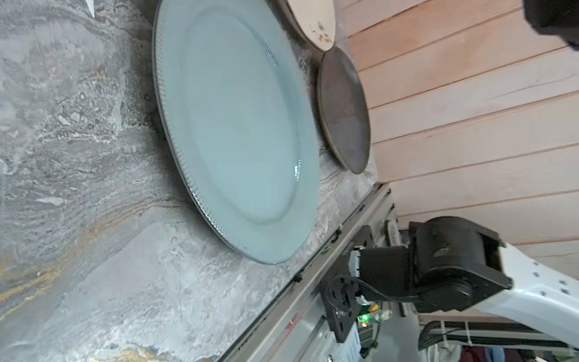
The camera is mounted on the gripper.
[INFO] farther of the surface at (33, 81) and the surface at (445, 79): The surface at (445, 79).
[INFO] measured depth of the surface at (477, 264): 0.38 m.
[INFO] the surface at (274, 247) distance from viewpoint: 0.27 m.
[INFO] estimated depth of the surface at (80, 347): 0.14 m.
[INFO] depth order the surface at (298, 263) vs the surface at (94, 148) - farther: The surface at (298, 263).
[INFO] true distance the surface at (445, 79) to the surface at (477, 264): 0.41 m.
